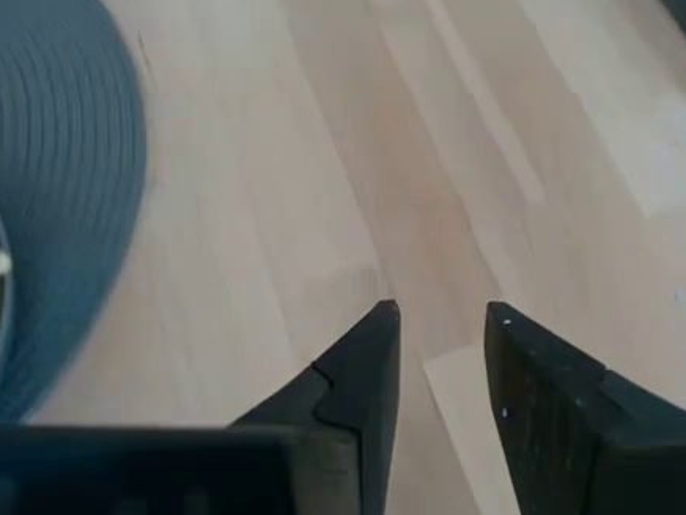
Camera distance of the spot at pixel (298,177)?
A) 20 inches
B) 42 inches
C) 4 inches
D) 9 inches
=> D
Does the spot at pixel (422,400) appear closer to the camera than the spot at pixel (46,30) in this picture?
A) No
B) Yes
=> B
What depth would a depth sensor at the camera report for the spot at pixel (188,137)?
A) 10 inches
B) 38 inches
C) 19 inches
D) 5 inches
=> A
